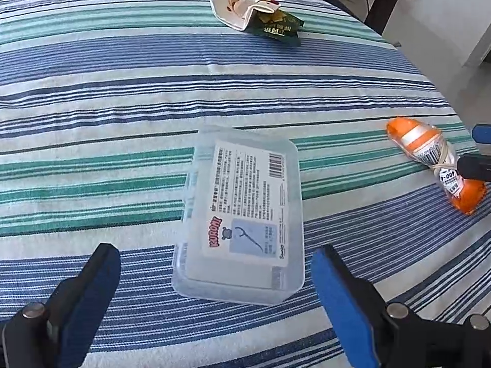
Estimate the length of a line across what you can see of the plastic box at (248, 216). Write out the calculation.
Real size: about 5.8 cm
Endpoints: (184, 210), (303, 222)
Size in pixels = sqrt((303 - 184)^2 + (222 - 210)^2) = 120 px
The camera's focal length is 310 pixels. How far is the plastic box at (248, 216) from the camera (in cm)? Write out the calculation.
Depth = focal length * real size / size in pixels = 310 * 5.8 / 120 = 15.0 cm
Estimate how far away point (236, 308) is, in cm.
14.6
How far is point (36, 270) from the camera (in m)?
0.136
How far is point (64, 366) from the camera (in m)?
0.058
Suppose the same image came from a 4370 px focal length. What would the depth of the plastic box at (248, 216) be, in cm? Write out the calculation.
Depth = focal length * real size / size in pixels = 4370 * 5.8 / 120 = 211.2 cm
